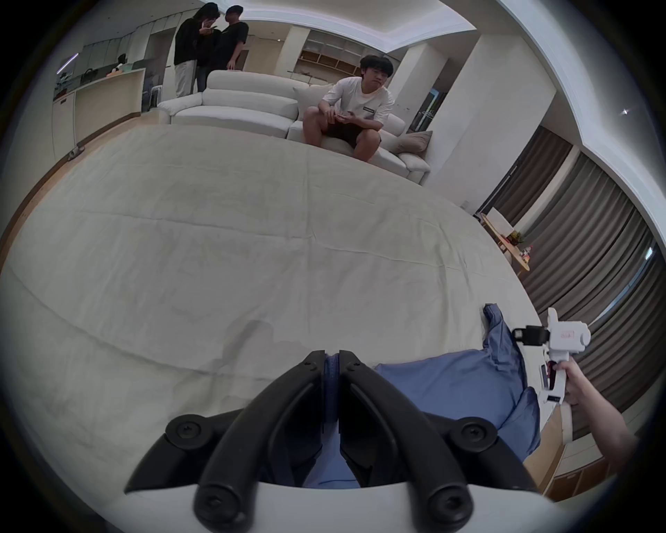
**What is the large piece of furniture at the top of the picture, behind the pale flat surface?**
A white sofa

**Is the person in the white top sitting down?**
Yes, the person in the white top is sitting down.

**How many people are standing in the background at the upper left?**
Two people are standing there.

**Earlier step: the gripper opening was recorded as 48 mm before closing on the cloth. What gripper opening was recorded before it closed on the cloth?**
48 mm

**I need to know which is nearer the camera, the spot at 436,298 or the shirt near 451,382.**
the shirt near 451,382

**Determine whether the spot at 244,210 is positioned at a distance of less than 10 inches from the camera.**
no

